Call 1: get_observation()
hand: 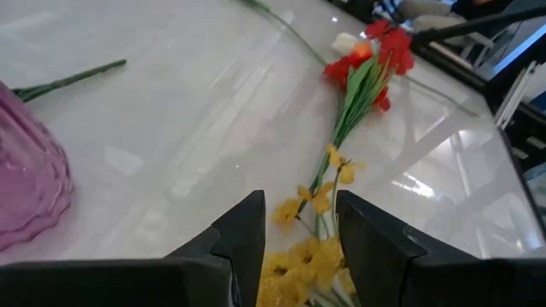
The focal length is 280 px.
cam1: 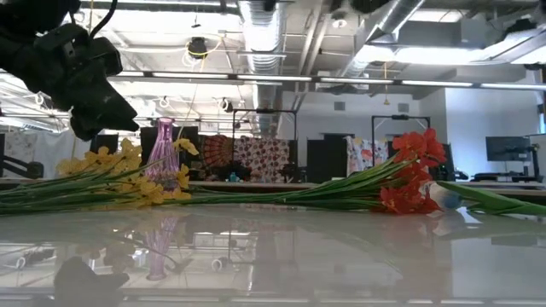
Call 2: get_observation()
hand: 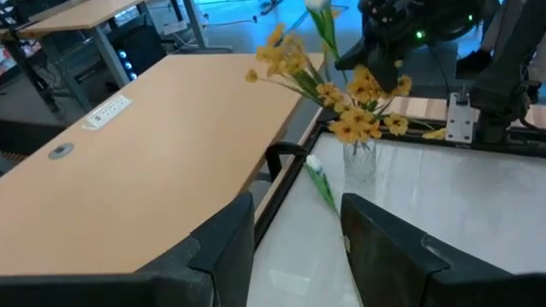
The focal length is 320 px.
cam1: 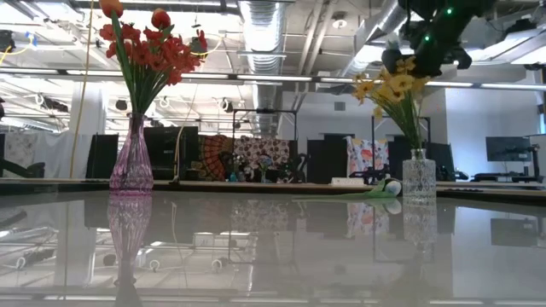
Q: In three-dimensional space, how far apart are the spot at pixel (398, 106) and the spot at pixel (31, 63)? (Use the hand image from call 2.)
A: 384 cm
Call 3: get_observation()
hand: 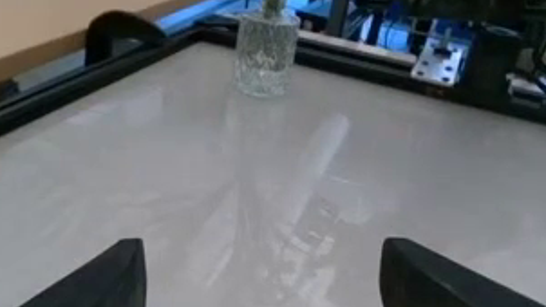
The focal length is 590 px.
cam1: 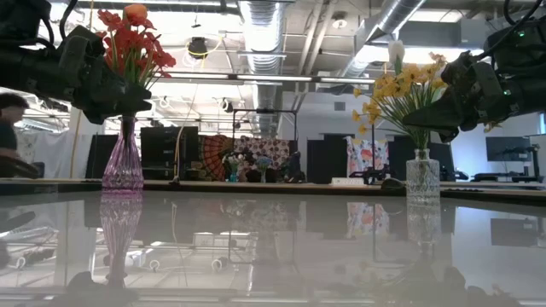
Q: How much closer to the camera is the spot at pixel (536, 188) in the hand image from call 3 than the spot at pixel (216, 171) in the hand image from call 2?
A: 21 cm
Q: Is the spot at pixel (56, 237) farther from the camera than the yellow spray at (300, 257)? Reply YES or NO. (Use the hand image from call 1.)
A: NO
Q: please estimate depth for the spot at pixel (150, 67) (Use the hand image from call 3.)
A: 69 cm
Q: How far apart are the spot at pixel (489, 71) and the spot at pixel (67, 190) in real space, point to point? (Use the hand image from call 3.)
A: 51 cm
